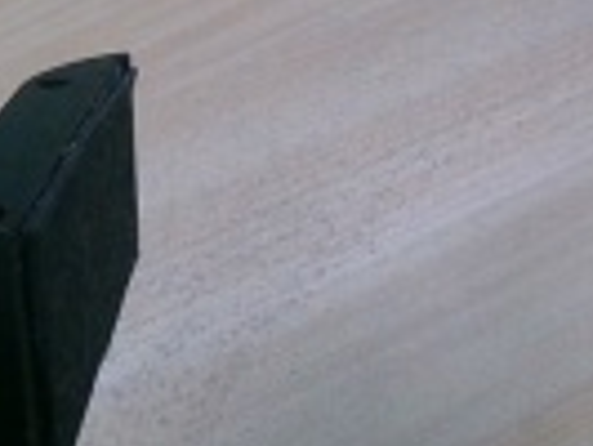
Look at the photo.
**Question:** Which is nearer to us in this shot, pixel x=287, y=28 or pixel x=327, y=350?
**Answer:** pixel x=327, y=350

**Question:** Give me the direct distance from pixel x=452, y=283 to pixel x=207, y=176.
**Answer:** 1.8 inches

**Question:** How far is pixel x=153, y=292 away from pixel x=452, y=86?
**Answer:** 2.6 inches

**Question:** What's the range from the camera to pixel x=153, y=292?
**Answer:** 6.3 inches

